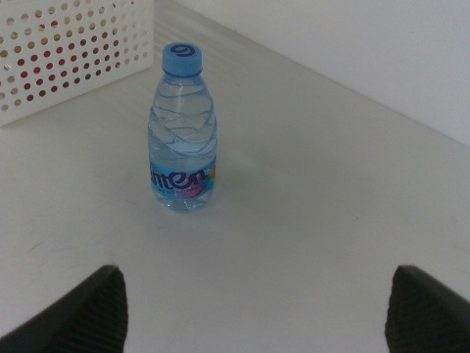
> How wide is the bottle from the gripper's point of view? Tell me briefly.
Maybe 5.9 centimeters.
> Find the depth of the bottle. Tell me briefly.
37.4 centimeters from the camera.
